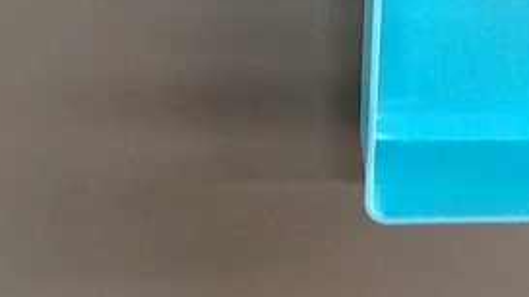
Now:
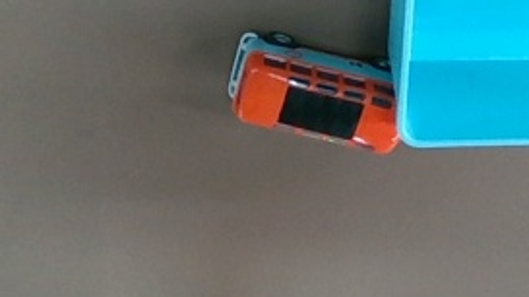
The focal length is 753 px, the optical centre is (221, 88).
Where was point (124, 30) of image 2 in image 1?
[114, 115]
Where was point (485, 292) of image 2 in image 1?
out of view
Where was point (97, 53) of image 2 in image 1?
[88, 137]
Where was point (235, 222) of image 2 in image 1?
out of view
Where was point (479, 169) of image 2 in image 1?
[457, 247]
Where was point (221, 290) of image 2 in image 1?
out of view
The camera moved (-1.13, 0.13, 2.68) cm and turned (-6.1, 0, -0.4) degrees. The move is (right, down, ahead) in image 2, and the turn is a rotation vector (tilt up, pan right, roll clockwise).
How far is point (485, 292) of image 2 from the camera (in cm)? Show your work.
Same point in image 1: out of view, so can't triangulate
Depth ≈ 59.3 cm
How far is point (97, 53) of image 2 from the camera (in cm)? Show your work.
Same point in image 1: (88, 137)
Lens distortion: small
Without the rotation = (88, 137) rotated by (6.1, 0, 0.4) degrees = (88, 56)
Shift in x = 88 - 97 = -9 px, too small to triangulate
Depth ≈ 51.9 cm
